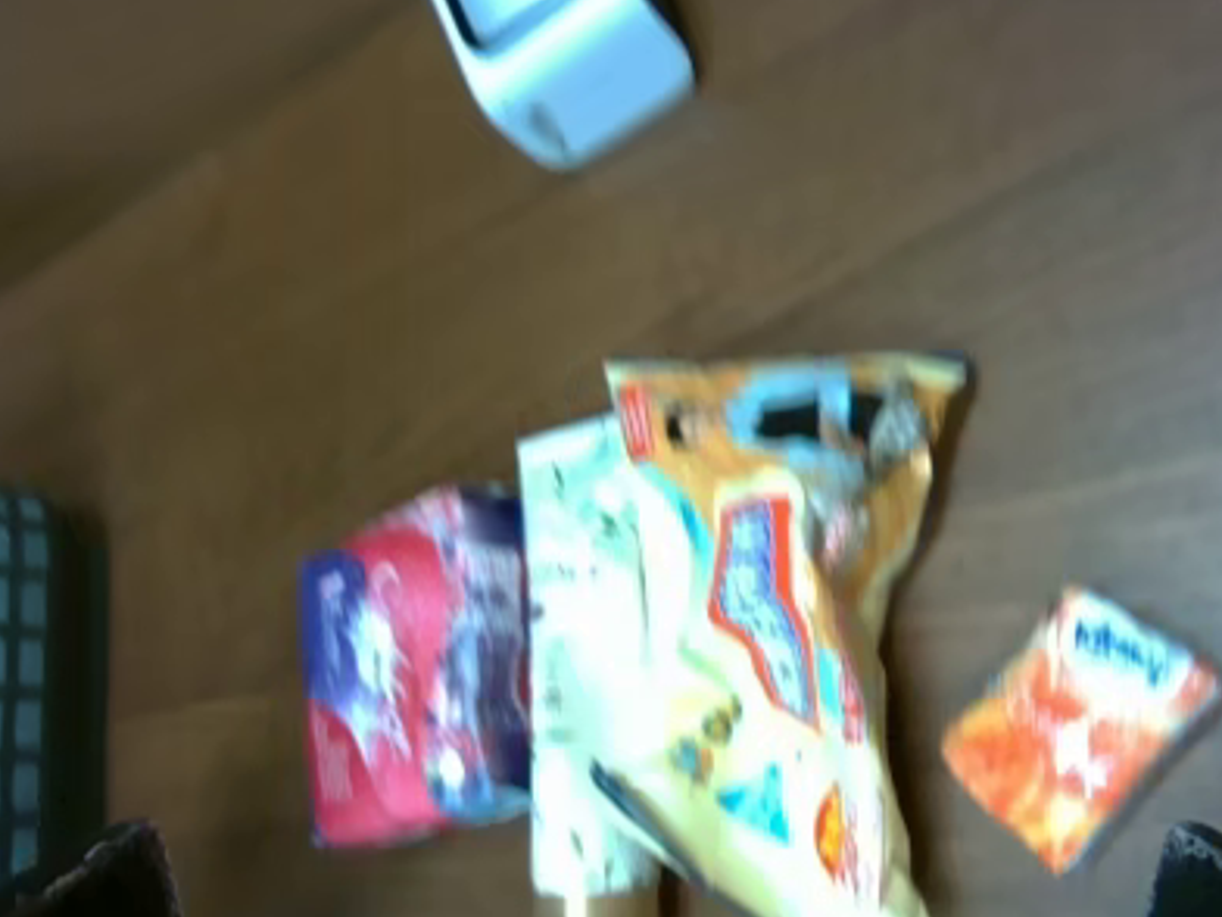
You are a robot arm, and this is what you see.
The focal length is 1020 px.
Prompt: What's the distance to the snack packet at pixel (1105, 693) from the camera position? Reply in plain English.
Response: 296 mm, roughly.

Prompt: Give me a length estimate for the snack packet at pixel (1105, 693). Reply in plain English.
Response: Around 73 mm, longest side.

